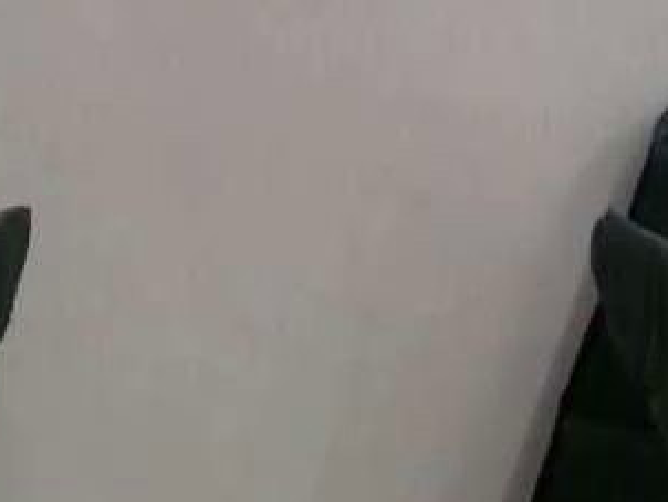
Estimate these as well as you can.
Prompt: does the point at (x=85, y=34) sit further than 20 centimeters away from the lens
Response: yes

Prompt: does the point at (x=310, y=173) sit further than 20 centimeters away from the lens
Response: yes

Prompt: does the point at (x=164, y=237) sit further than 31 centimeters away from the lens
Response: yes

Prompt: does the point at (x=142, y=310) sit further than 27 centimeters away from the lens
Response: yes

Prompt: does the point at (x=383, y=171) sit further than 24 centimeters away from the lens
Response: yes

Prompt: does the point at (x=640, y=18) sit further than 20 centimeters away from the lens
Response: yes

